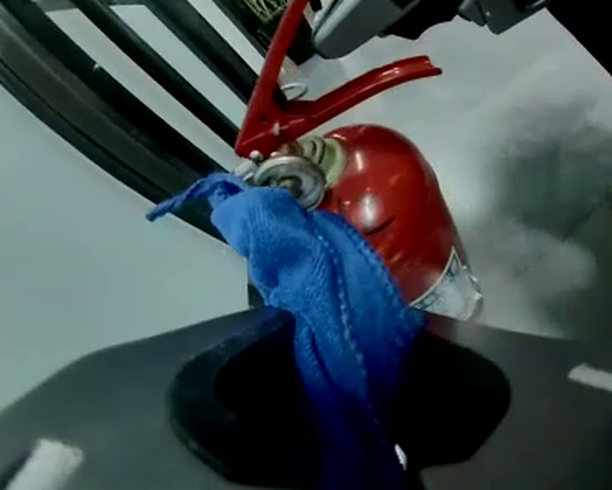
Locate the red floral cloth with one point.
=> I'd need a view that shows the red floral cloth, and this one doesn't.
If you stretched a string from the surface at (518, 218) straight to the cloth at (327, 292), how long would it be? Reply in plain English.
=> The distance is about 51.1 cm.
